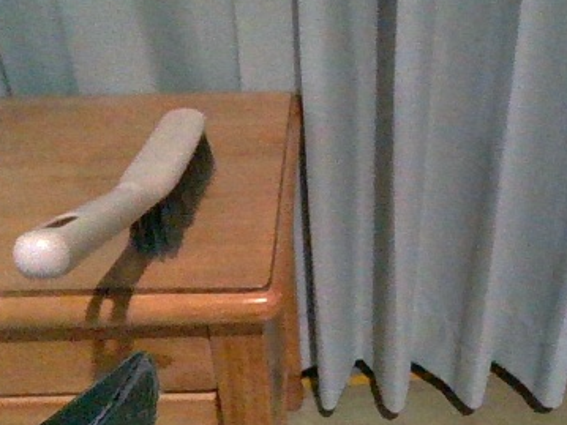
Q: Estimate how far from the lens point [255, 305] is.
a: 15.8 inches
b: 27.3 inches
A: a
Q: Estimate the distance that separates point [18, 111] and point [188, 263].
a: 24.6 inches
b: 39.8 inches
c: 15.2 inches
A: c
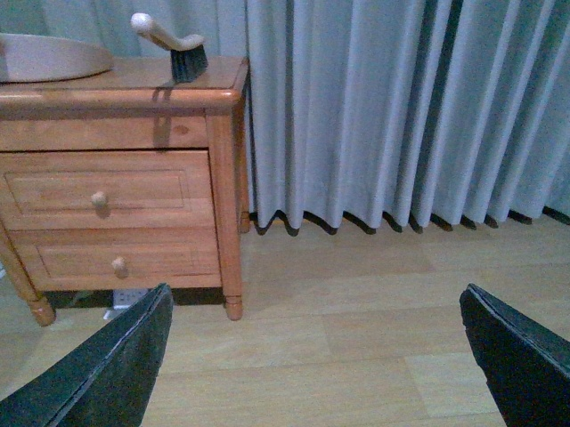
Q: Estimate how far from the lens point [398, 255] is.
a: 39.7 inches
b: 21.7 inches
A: a
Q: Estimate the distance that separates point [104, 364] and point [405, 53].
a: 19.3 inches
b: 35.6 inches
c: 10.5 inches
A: b
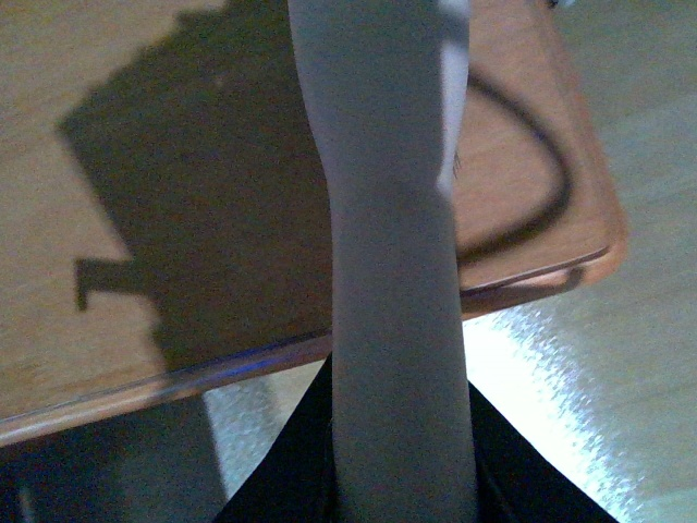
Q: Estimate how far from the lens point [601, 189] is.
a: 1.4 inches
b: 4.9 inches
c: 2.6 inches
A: b
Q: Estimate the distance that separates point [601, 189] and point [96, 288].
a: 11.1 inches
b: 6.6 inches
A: b
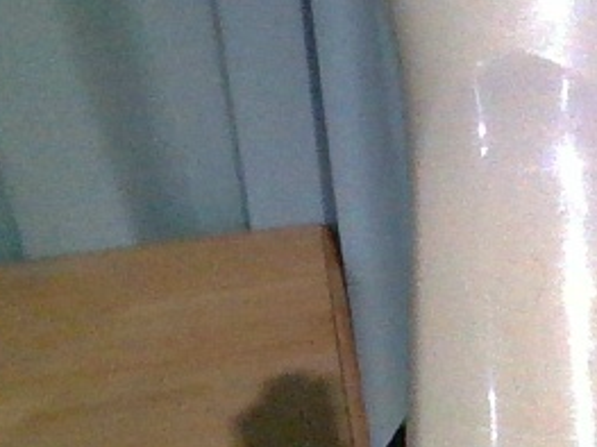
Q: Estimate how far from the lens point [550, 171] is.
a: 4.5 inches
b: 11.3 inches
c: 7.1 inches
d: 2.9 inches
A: d
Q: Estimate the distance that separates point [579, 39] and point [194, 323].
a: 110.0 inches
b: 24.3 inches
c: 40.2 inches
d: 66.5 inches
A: b
